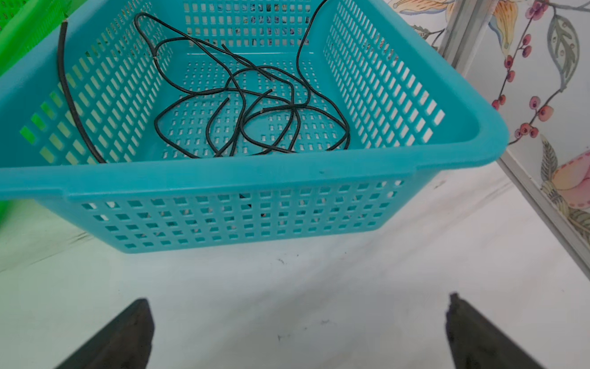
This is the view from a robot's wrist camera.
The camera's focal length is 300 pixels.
Guess how far the spot at pixel (247,252) is from the lens. I need it in mm. Number only. 217
What's the range from the camera to the spot at pixel (339,262) (mm)? Number only. 216
Which is farther out, the spot at pixel (485,223) or the spot at pixel (204,304)? spot at pixel (485,223)
What depth does the camera see the spot at pixel (528,193) at (mm)? Number only. 331
Does the camera see the spot at pixel (51,162) from a shorter distance than the spot at pixel (232,14)? Write 1 for yes and 0 for no. 1
